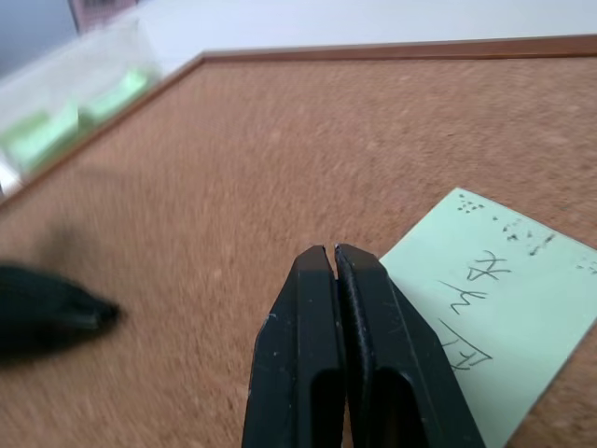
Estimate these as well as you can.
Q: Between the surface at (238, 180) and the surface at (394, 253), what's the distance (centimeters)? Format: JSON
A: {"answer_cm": 8.3}
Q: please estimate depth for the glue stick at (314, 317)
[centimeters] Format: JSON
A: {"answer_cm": null}
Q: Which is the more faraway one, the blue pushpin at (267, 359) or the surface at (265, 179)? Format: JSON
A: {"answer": null}
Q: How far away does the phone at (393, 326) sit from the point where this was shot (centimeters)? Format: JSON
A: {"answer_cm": null}
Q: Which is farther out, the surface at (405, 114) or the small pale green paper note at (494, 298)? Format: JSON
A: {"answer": "surface at (405, 114)"}
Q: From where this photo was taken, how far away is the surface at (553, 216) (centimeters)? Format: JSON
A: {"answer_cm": 10.9}
